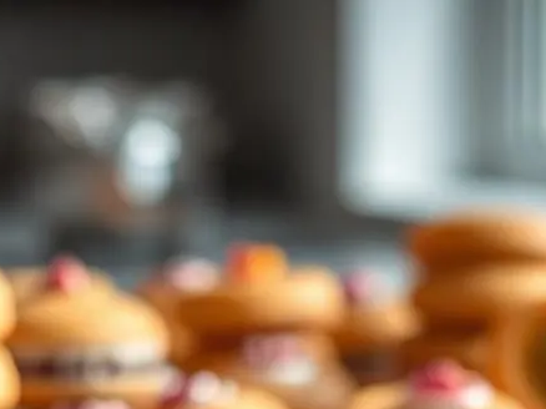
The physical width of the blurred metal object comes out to 0.09m.
